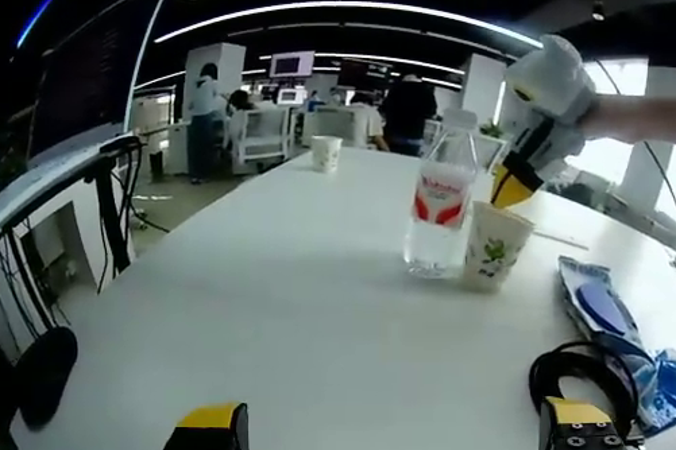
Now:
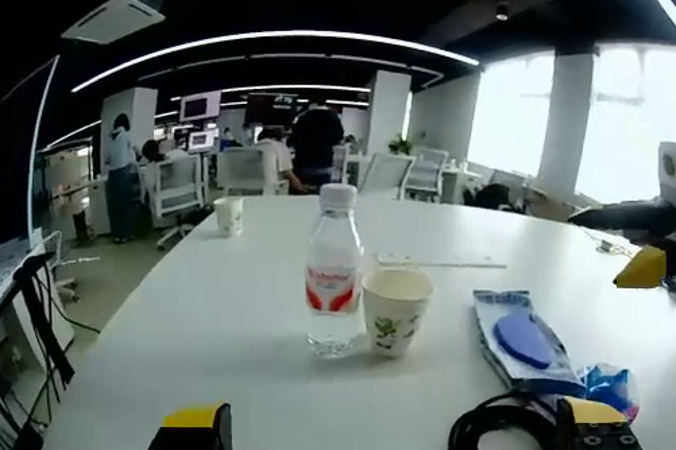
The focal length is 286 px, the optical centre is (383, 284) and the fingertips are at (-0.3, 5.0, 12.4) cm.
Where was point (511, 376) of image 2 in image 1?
[593, 329]
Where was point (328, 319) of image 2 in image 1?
[429, 235]
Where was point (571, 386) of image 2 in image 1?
[643, 355]
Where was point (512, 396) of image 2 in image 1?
[591, 347]
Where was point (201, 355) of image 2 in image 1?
[288, 257]
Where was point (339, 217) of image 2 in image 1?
[460, 136]
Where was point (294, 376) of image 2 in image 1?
[386, 286]
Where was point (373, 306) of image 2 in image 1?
[486, 224]
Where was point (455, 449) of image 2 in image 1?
[535, 382]
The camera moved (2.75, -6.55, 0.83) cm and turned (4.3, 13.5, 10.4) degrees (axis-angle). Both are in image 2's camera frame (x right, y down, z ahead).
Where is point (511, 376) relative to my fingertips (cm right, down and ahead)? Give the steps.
Same point in image 1: (593, 329)
Lens distortion: too large to triangulate
Depth by eye ≈ 27.1 cm
Right of the camera ≈ 13.6 cm
Down from the camera ≈ 9.8 cm
Offset = (right, down, depth) − fingertips = (13.6, 9.8, 27.1) − (-0.3, 5.0, 12.4) = (13.9, 4.8, 14.7) cm
Between the fingers? no
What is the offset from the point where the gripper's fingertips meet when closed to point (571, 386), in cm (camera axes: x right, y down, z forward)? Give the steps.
Same point in image 1: (643, 355)
Lens distortion: too large to triangulate
Depth by eye ≈ 25.1 cm
Right of the camera ≈ 20.7 cm
Down from the camera ≈ 11.2 cm
Offset = (right, down, depth) − fingertips = (20.7, 11.2, 25.1) − (-0.3, 5.0, 12.4) = (21.0, 6.2, 12.7) cm
Between the fingers? no
